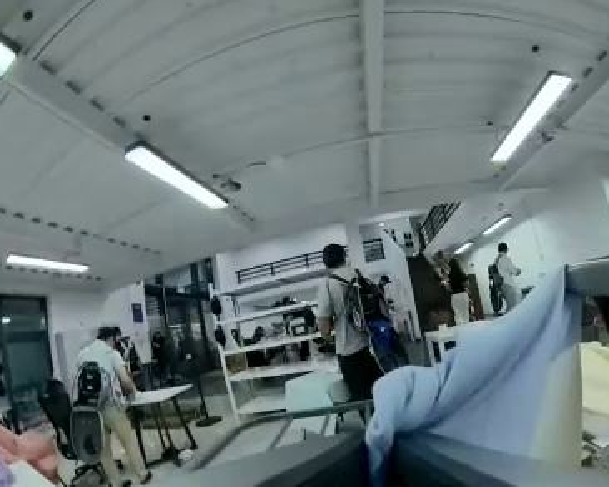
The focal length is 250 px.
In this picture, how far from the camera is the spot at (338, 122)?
Roughly 2.333 metres.

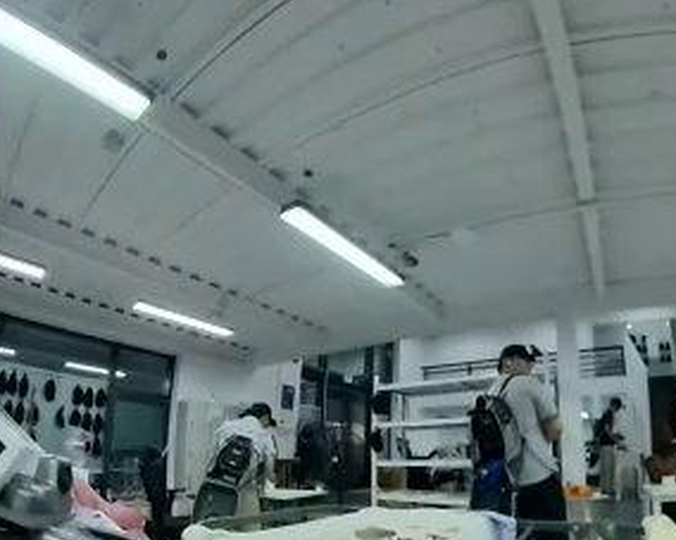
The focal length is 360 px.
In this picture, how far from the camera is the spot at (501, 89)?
Roughly 1.836 metres.

